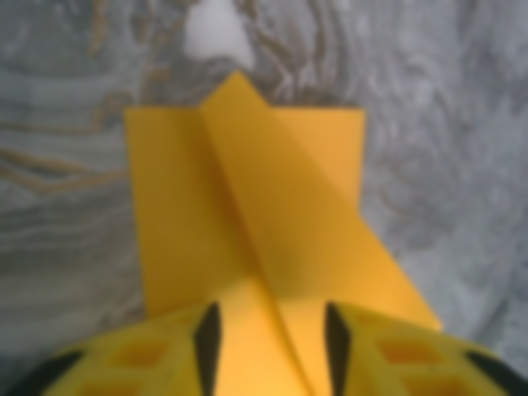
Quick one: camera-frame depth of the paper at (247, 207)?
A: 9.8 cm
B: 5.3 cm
A
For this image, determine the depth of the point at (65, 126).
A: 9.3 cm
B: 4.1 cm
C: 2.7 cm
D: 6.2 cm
D
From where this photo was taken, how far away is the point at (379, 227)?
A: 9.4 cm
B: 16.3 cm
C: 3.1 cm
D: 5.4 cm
B
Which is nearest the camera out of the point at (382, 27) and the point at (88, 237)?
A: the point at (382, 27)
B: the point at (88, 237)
B
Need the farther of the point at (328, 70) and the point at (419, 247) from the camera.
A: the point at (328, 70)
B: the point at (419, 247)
B
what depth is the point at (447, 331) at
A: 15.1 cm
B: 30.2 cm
B
